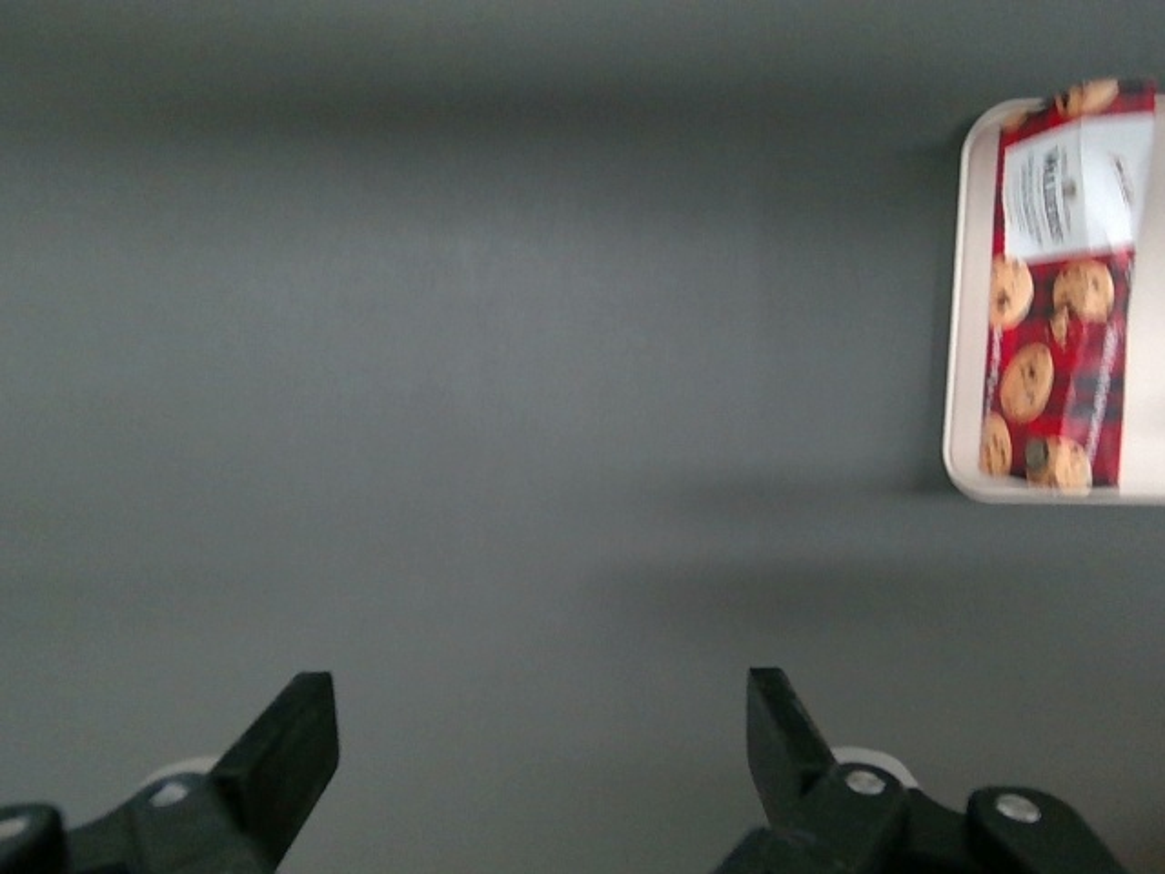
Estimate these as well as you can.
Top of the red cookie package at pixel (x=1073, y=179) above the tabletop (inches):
3
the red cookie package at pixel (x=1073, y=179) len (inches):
10
